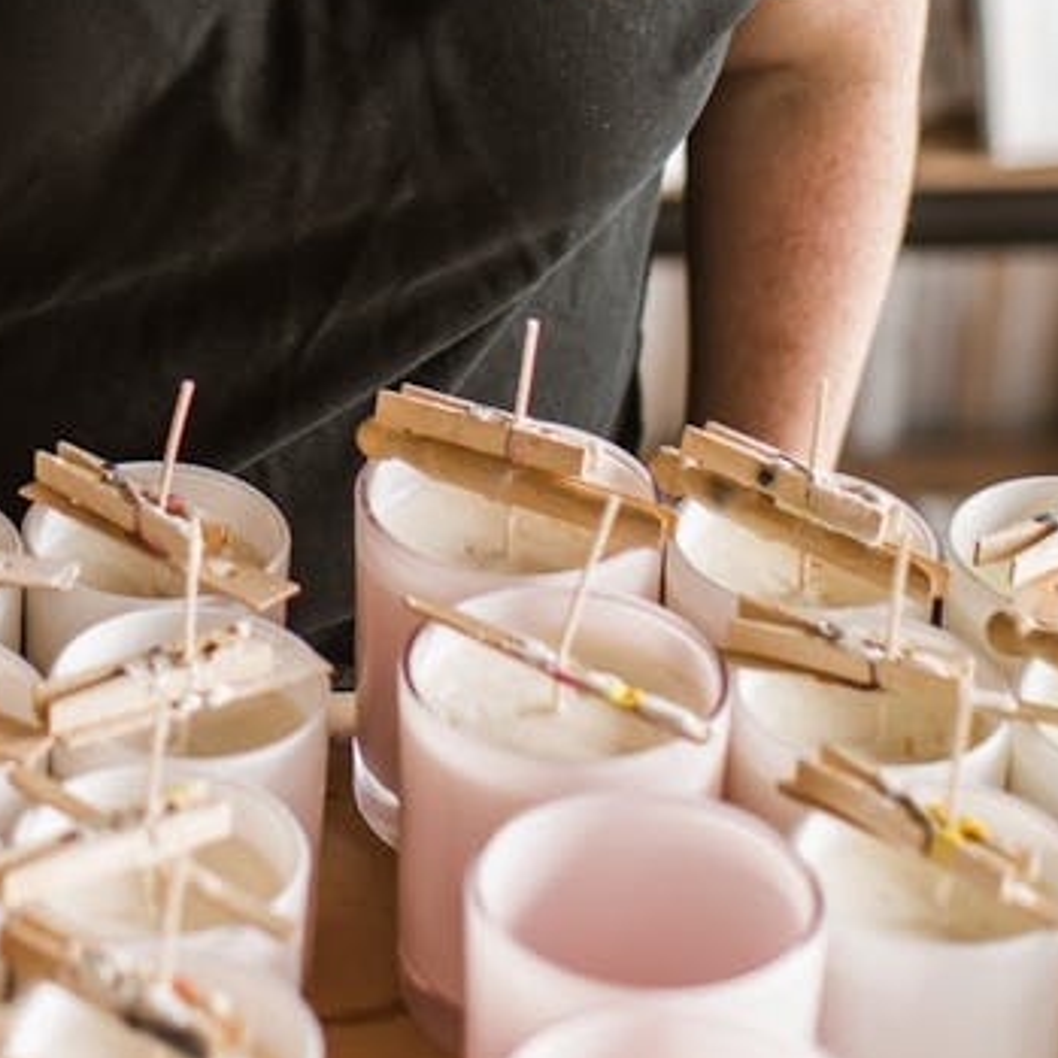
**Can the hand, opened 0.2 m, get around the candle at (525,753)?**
yes

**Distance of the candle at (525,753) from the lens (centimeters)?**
approx. 119.0 cm

